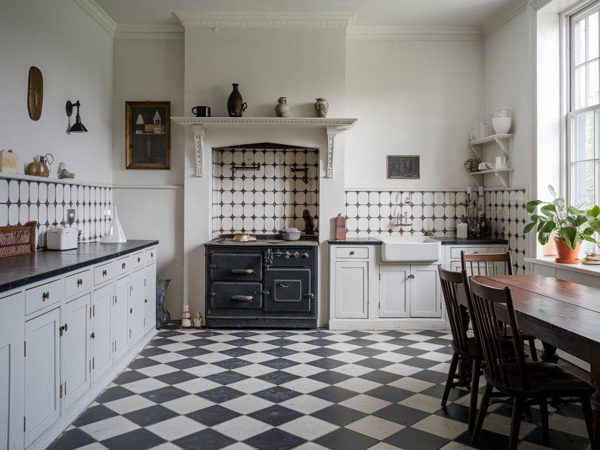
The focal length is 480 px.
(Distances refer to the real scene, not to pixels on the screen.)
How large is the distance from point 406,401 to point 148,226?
3.52m

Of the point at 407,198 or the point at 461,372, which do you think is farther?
the point at 407,198

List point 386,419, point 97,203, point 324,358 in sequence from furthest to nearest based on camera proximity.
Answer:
point 97,203 > point 324,358 > point 386,419

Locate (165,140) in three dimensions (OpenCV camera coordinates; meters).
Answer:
(-1.52, -0.95, 5.44)

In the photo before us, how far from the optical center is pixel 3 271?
2.54m

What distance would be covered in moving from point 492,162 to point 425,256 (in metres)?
1.43

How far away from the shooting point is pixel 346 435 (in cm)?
272

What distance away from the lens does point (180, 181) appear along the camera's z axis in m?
5.46

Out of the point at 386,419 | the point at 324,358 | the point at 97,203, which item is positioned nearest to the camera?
the point at 386,419

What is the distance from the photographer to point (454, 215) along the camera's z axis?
563cm

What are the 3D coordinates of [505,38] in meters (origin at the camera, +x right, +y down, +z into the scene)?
(2.18, -1.99, 5.11)

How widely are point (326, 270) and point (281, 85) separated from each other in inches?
82.3

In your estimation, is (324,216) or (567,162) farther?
(324,216)

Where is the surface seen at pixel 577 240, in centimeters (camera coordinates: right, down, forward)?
(228, 13, 395)

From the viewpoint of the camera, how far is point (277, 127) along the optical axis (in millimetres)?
5245

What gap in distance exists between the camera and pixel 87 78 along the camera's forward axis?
4.73 m

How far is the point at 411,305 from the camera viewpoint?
5072 millimetres

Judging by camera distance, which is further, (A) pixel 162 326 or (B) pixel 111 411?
(A) pixel 162 326

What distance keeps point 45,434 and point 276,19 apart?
440 centimetres

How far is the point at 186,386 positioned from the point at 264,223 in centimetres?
256

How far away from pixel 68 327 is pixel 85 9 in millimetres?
3320

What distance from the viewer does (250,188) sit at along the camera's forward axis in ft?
18.6

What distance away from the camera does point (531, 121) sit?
4.59 m
